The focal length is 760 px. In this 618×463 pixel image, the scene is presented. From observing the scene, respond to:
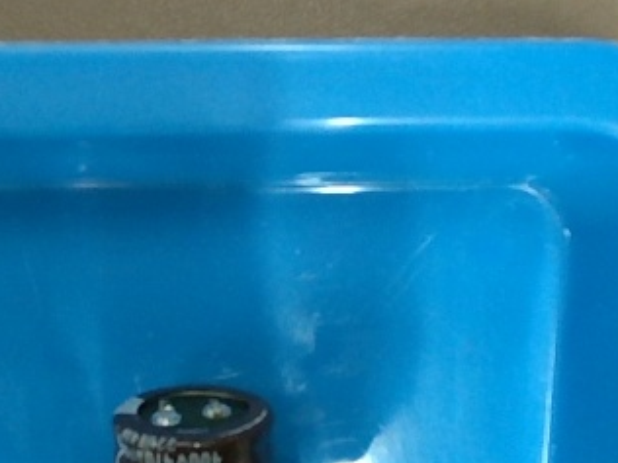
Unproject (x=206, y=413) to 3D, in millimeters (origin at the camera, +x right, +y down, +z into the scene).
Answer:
(-18, 33, 134)

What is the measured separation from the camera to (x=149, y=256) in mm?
149

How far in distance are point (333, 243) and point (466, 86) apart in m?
0.044

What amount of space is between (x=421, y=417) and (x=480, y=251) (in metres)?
0.037

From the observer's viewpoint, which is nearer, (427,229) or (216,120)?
(216,120)

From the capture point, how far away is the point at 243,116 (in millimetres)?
119

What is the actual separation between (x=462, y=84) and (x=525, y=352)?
65 millimetres

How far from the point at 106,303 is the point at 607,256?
9.8 cm

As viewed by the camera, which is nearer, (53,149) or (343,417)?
(53,149)

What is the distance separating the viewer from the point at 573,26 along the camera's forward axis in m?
0.156

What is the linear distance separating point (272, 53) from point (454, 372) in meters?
0.079

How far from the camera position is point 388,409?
159 millimetres

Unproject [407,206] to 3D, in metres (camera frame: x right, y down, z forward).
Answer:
(0.019, -0.005, 0.154)

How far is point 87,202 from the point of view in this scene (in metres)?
0.147

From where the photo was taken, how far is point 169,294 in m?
0.150

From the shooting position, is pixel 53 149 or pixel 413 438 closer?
pixel 53 149

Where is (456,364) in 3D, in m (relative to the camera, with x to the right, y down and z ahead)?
(0.031, 0.028, 0.160)

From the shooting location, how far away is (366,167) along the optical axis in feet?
0.473

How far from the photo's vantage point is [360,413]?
0.159m

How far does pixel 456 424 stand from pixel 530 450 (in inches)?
0.70

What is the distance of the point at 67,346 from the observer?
0.149m
